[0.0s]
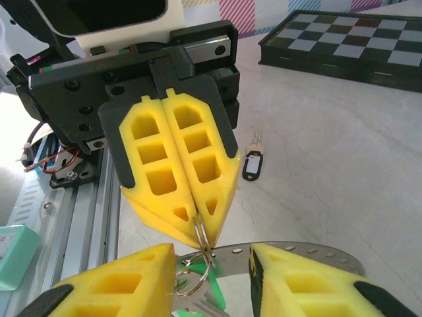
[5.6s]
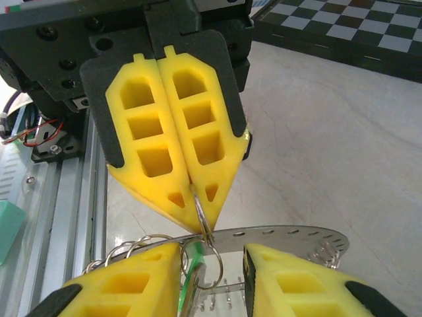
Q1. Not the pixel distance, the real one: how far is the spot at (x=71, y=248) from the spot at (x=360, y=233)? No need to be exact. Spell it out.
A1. twelve inches

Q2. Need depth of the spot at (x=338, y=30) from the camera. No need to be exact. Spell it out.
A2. seventeen inches

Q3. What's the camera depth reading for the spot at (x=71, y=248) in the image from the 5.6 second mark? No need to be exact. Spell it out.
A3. eleven inches

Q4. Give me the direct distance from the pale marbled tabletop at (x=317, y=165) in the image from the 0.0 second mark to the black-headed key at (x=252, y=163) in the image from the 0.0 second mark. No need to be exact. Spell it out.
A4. three inches

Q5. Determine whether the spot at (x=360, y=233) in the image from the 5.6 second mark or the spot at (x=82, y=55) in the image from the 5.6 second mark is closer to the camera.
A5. the spot at (x=82, y=55) in the image from the 5.6 second mark

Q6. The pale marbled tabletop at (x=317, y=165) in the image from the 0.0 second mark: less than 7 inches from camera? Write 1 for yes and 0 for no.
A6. 0

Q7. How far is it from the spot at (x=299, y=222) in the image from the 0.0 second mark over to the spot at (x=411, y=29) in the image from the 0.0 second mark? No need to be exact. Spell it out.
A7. seventeen inches

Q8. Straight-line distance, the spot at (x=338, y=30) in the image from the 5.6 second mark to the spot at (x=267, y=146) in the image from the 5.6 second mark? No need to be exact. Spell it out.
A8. ten inches

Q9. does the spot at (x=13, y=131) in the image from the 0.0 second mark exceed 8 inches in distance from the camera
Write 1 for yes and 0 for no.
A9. 1

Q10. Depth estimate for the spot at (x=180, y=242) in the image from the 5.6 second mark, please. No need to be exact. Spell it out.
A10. four inches

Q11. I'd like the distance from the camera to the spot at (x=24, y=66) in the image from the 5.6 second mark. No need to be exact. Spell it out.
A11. four inches

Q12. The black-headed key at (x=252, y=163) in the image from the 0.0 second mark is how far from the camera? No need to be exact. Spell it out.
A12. thirteen inches

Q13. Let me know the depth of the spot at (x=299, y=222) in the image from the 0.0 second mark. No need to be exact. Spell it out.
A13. eleven inches

